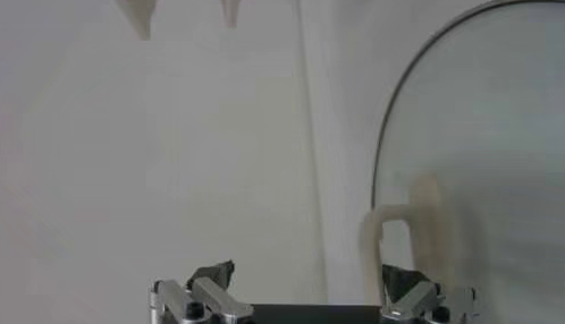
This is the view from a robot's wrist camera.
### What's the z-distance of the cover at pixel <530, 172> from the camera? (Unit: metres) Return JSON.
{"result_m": 0.174}

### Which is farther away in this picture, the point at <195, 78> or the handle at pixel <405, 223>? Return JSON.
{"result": "point at <195, 78>"}

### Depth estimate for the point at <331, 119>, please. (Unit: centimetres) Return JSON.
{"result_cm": 46.0}

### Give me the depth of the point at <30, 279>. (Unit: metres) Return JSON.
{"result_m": 0.496}

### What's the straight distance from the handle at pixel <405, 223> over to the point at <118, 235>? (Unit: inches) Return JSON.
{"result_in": 15.6}

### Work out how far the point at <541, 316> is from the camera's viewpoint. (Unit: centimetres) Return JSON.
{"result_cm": 17.3}

